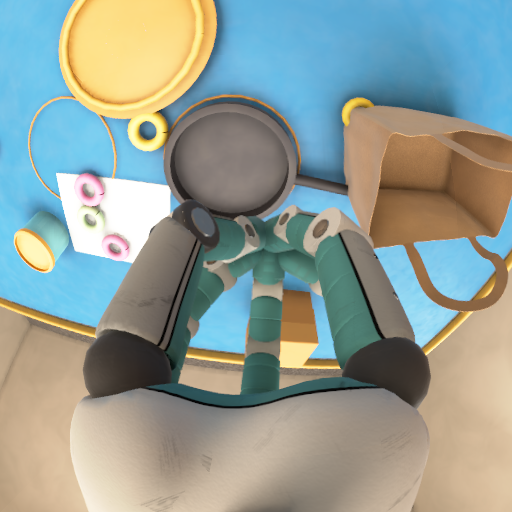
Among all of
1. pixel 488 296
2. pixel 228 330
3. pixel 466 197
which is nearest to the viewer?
pixel 488 296

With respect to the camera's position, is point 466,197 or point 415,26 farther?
point 466,197

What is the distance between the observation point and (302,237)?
0.302 ft

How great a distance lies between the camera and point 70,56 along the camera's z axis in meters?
0.202

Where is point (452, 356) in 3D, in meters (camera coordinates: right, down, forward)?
(1.773, 0.907, 1.726)

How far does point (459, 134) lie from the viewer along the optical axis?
0.263 metres

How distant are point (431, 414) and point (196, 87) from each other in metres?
2.876

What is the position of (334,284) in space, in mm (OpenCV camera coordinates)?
(19, 7, 61)

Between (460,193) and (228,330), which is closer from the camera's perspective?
(460,193)

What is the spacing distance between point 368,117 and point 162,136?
249 millimetres

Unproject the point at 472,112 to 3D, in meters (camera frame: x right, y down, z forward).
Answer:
(0.329, -0.218, 0.249)

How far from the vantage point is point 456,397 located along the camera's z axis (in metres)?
1.521

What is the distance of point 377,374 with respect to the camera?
0.127 feet

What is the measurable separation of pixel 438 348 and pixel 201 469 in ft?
8.971

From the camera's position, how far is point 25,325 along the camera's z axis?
6.859ft

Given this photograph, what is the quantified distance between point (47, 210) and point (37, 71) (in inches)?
10.47

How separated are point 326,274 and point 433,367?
9.025 ft

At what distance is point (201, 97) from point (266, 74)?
0.281 feet

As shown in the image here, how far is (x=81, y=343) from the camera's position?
2246 mm

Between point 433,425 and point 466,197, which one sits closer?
point 466,197

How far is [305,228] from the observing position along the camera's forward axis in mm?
91

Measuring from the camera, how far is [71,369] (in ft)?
6.562

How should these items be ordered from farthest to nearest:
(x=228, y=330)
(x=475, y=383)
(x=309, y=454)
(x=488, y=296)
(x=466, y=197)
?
1. (x=475, y=383)
2. (x=228, y=330)
3. (x=466, y=197)
4. (x=488, y=296)
5. (x=309, y=454)
